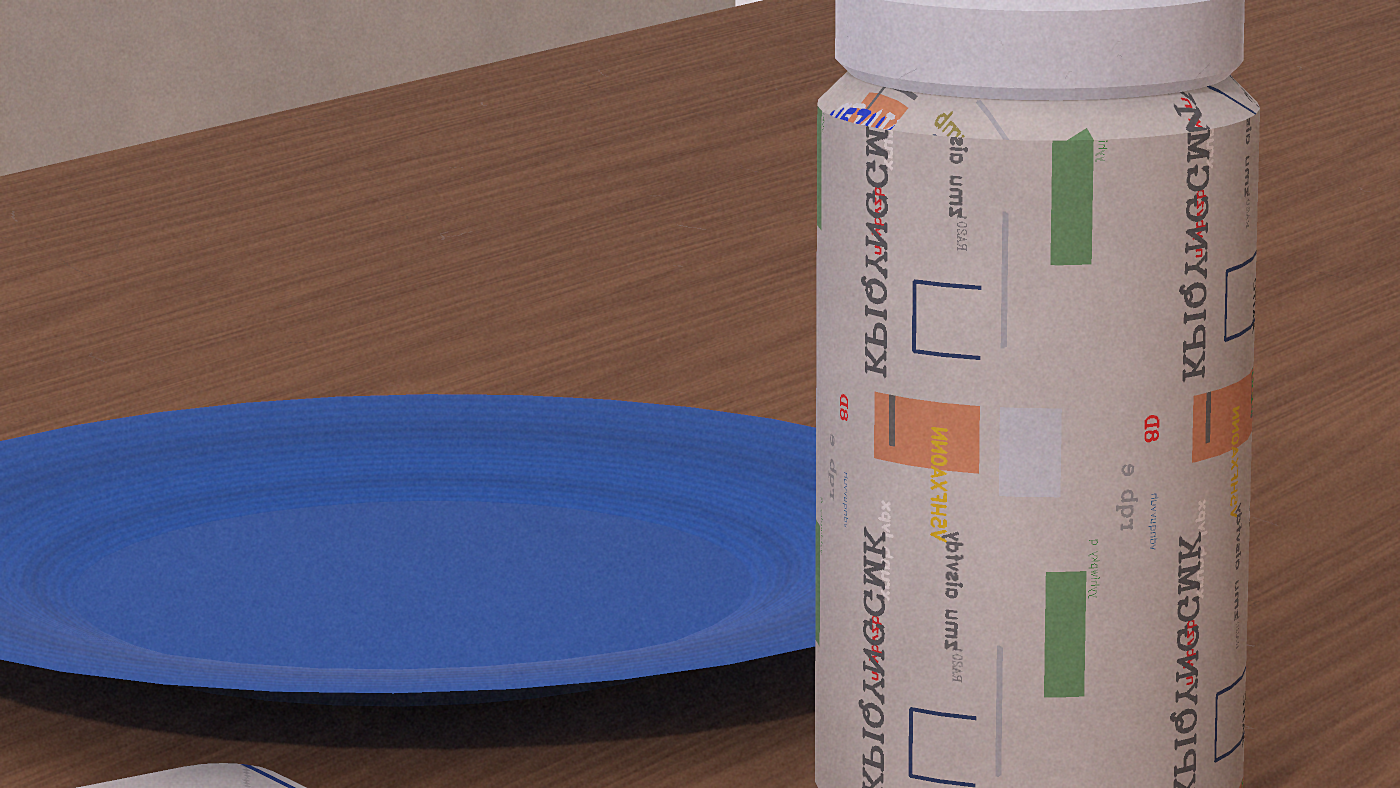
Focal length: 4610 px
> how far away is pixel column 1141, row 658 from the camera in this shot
~67.0 cm
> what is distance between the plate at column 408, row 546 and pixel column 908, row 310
~20.1 cm
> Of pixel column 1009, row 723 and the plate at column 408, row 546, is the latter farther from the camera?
Yes
